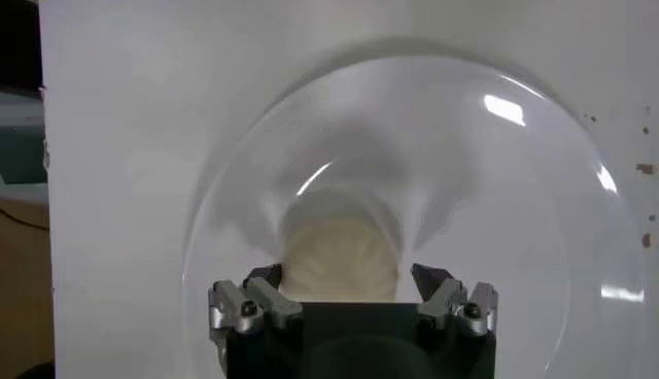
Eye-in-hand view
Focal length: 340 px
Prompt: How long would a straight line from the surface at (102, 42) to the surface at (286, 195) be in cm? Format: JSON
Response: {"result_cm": 16.9}

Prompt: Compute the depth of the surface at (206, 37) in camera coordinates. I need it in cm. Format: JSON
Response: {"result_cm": 24.0}

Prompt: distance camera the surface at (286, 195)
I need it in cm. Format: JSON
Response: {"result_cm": 23.3}

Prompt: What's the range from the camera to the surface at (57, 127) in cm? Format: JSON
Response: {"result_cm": 23.4}

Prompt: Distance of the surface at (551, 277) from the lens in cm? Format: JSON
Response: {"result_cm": 25.6}

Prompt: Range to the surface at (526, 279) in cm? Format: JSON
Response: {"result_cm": 25.5}

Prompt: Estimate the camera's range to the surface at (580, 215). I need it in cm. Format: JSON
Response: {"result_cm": 25.2}

